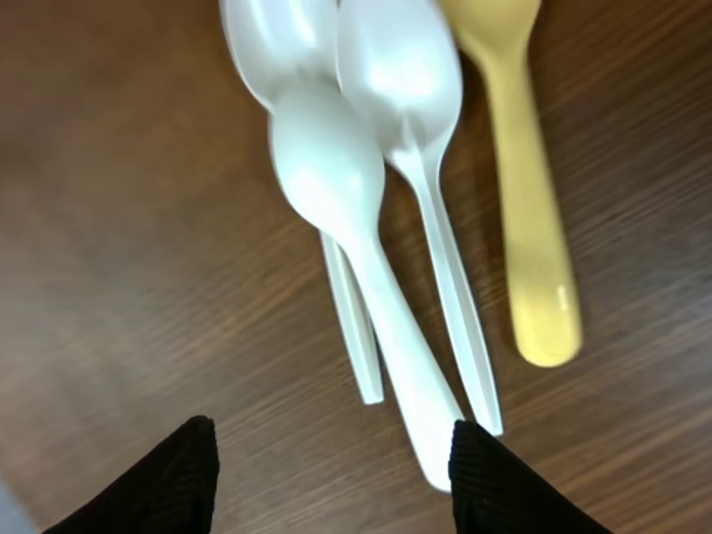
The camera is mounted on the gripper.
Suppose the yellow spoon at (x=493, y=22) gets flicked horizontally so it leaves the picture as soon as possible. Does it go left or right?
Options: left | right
right
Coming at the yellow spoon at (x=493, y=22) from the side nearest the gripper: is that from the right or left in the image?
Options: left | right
left
